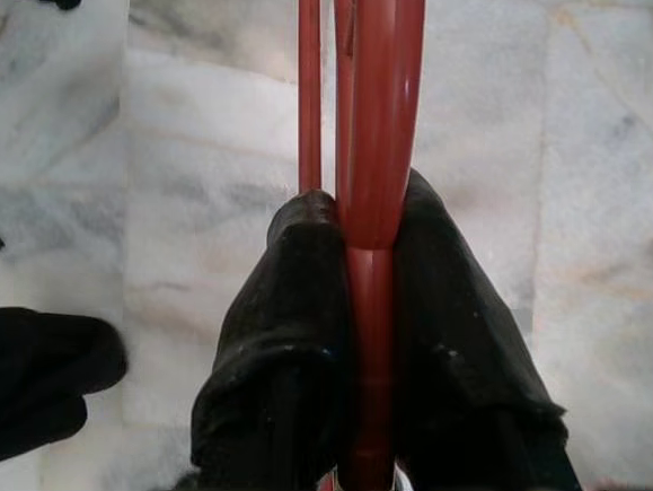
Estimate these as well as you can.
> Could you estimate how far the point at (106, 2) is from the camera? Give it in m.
0.717 metres.
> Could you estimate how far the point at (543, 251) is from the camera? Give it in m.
0.639 metres.
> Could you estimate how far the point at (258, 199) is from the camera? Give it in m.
0.665 metres.
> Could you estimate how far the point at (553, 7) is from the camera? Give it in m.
0.681 metres.
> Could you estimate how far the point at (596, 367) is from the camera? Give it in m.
0.617 metres.
